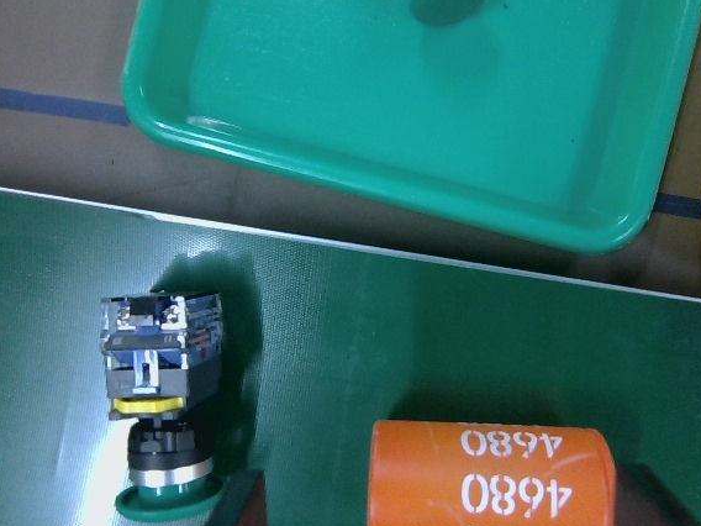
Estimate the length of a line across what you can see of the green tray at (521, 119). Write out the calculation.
Physical size ≈ 25.0 cm
Edges: (130, 114), (675, 114)
Size in the image = 675 - 130 = 545 px
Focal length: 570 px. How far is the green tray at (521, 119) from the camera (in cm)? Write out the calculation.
Distance from the camera = focal length · physical size / size in the image = 570 · 25.0 / 545 = 26.1 cm
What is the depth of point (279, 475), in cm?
22.2
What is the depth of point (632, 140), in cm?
27.0
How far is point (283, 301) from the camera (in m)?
0.221
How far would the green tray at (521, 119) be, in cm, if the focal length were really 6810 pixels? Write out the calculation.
Distance from the camera = focal length · physical size / size in the image = 6810 · 25.0 / 545 = 312.4 cm
